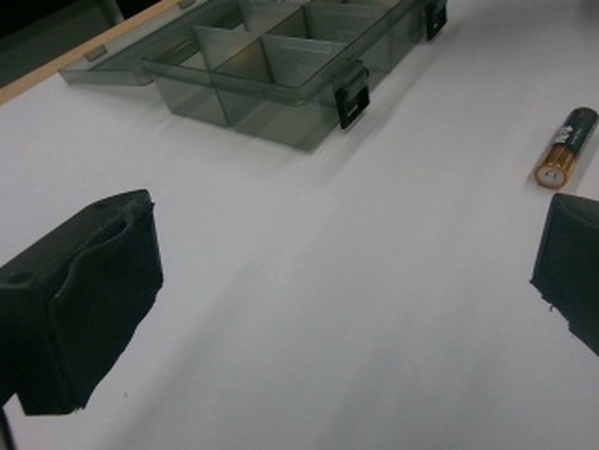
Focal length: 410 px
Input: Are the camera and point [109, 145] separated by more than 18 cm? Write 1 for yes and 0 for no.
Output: 1
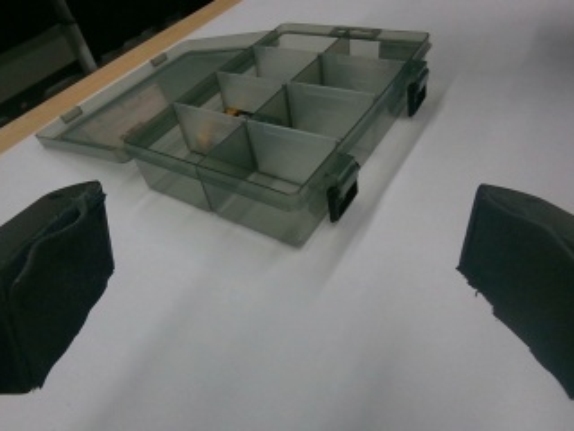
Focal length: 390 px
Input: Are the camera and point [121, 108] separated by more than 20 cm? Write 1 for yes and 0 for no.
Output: 1
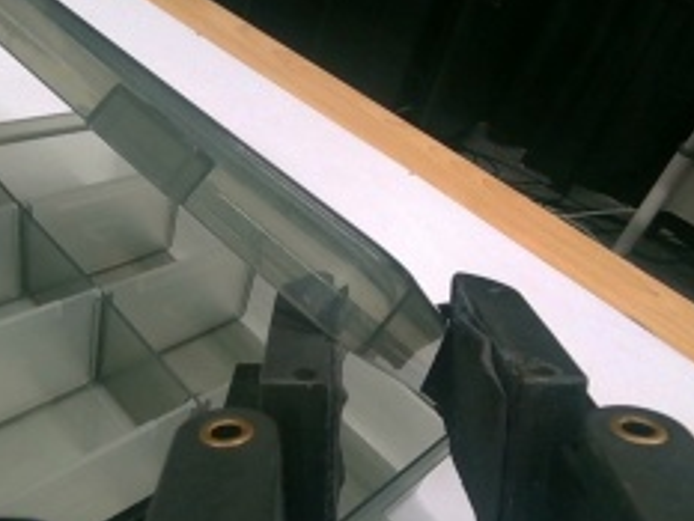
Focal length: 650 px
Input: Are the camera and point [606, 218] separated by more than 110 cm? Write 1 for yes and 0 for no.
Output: 1
